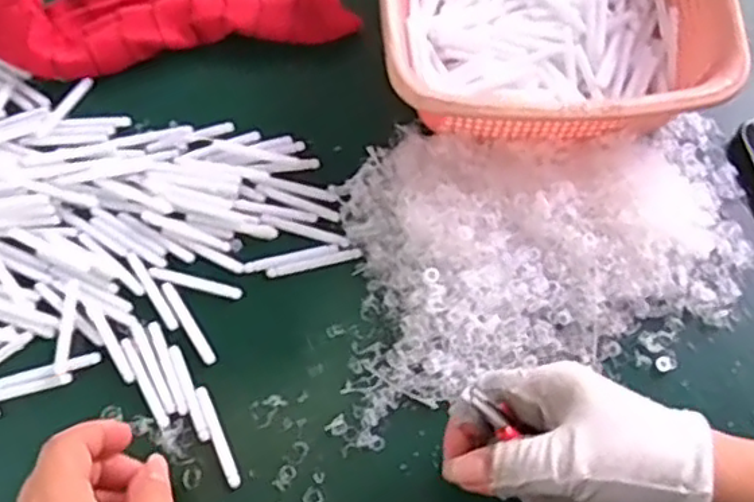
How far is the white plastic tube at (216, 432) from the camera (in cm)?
43.6
